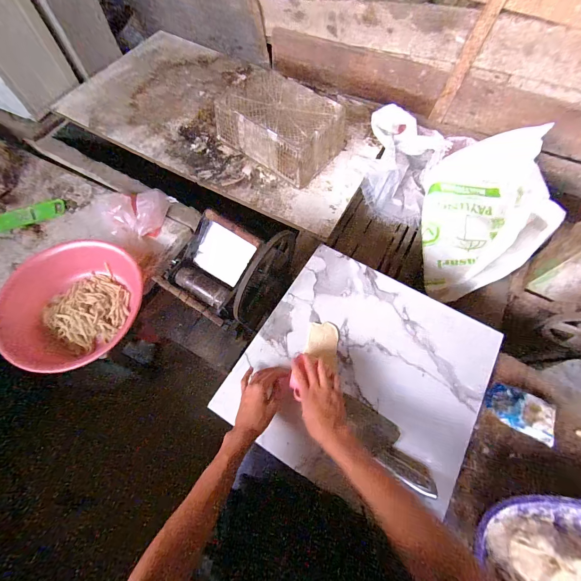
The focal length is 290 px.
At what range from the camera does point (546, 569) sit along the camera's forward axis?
0.509 meters

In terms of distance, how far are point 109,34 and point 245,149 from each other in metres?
1.027

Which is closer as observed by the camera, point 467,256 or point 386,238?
point 467,256

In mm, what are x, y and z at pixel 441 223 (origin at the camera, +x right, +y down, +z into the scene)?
(583, -260, 1140)

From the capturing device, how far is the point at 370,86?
136.2 cm

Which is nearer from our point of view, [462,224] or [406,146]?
[462,224]

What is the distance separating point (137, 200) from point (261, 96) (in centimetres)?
64.2

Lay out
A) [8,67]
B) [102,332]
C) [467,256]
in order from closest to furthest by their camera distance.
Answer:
[102,332]
[467,256]
[8,67]

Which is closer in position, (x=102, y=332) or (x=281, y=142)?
(x=102, y=332)

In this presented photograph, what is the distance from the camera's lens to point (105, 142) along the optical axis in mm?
1246

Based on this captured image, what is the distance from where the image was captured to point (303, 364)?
0.595m

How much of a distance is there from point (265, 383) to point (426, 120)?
1460 millimetres

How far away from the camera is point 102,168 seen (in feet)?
4.172

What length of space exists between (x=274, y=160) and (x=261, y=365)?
84.3 cm

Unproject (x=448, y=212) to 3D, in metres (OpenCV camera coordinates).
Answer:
(0.614, -0.302, 1.147)

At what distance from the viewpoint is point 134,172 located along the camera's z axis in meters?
1.268

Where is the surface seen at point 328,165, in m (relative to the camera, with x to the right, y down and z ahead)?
(0.161, -0.523, 1.235)

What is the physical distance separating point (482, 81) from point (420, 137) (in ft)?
0.999

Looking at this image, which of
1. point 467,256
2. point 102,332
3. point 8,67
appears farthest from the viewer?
point 8,67

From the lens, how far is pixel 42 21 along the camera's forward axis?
1.238 meters

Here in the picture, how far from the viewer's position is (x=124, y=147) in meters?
1.238

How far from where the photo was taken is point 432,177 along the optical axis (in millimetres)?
1293

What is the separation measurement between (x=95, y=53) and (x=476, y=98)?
1.796 m
